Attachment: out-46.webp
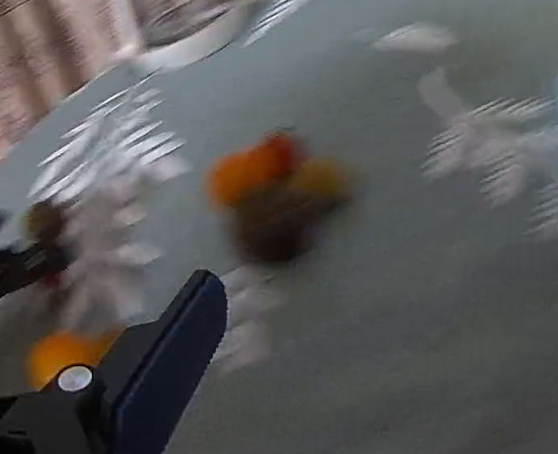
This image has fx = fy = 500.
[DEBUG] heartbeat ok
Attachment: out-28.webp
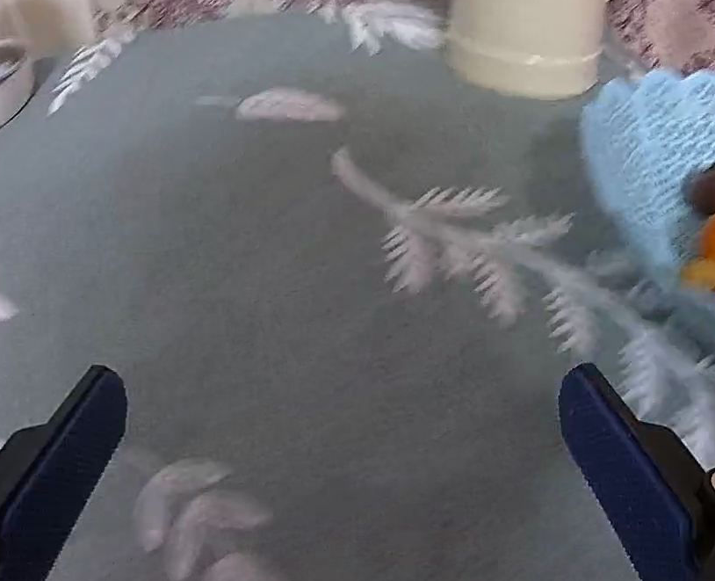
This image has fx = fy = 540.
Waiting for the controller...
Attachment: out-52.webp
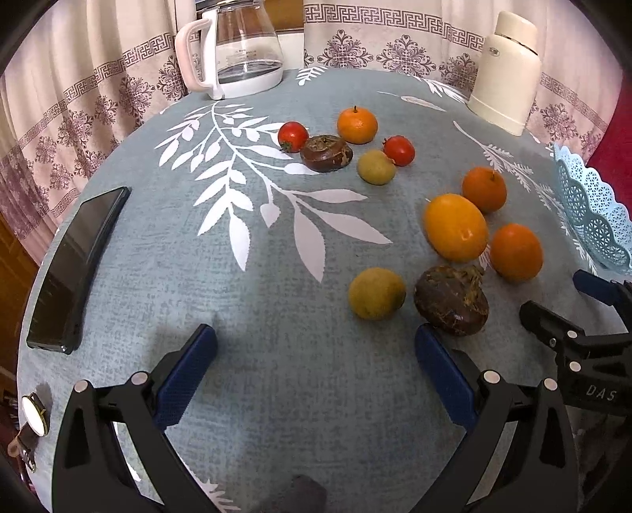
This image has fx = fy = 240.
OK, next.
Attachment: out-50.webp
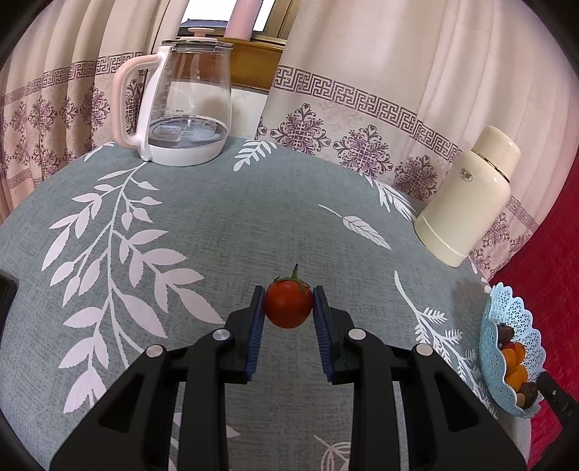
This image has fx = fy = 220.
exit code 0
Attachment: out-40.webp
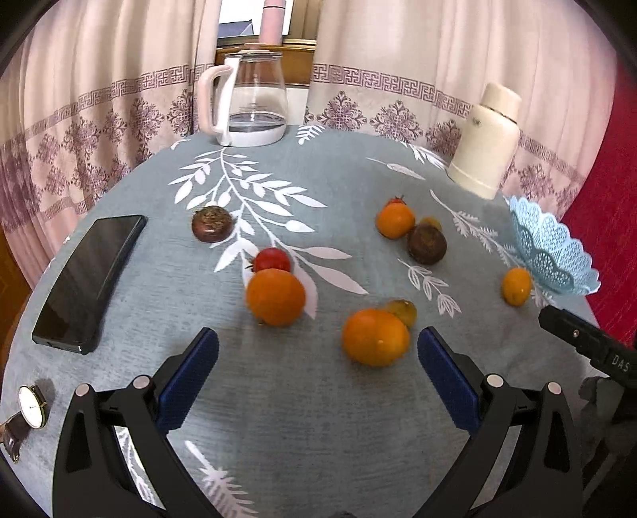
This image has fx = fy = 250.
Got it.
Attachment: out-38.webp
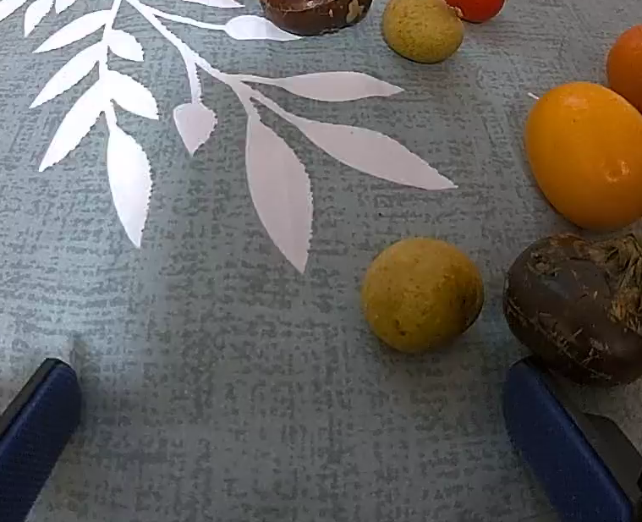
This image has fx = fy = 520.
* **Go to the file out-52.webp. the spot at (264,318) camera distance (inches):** 4.6
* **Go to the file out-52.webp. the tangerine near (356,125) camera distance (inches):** 7.8
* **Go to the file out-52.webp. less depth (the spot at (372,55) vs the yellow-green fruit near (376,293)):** yellow-green fruit near (376,293)
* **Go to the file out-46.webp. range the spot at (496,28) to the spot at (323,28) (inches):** 7.1
